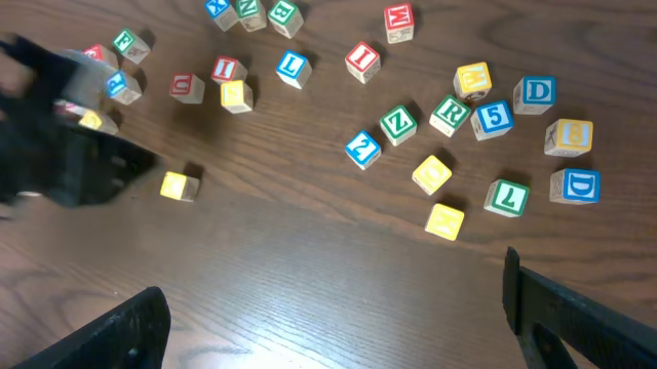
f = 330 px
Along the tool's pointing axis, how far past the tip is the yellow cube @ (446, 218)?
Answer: Looks like 22 cm.
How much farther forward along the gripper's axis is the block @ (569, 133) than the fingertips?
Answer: 25 cm along the approach axis.
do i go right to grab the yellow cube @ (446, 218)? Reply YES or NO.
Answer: YES.
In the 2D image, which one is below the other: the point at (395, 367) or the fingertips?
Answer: The point at (395, 367) appears below the fingertips in the 2D image.
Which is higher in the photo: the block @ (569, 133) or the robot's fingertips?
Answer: The block @ (569, 133) is higher in the photo.
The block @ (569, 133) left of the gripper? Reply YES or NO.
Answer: NO.
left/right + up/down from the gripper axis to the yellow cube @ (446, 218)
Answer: The gripper should go 12 cm to the right and 10 cm down.
